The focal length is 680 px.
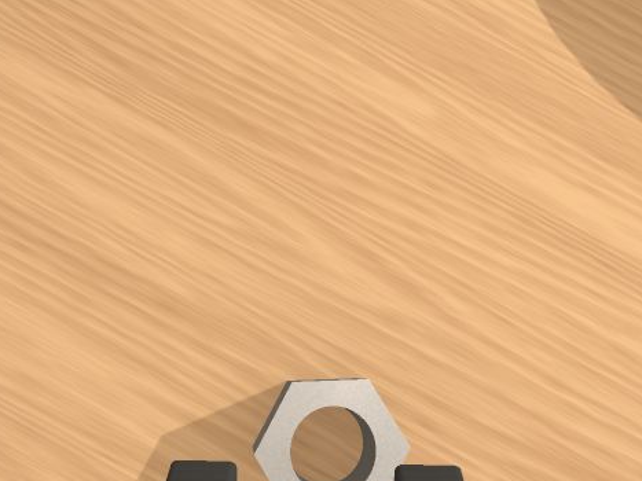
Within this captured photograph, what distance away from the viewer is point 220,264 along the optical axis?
0.181 m

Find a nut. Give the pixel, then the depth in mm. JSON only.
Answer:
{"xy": [364, 477], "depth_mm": 161}

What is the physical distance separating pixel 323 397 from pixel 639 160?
12.0cm

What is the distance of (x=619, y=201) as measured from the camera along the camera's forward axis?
0.199 meters

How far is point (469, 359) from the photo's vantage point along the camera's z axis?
184 millimetres

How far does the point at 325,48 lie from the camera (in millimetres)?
196

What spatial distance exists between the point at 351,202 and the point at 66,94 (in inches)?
3.30

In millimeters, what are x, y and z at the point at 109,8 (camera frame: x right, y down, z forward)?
(-60, -66, 190)

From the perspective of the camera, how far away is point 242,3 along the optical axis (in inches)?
7.69

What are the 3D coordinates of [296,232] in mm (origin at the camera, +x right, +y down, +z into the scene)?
(-7, -2, 185)

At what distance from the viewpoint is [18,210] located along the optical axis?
0.580ft

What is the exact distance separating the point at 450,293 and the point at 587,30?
0.308ft

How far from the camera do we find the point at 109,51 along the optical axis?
188 mm

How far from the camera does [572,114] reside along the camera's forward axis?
0.662 feet
